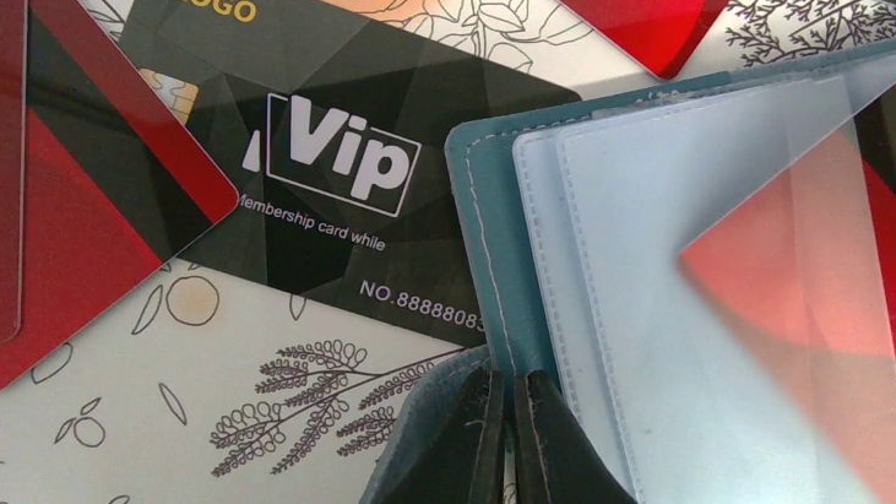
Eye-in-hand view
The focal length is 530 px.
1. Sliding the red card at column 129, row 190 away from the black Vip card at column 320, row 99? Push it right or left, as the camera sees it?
left
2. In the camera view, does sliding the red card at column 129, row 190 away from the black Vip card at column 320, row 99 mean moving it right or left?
left
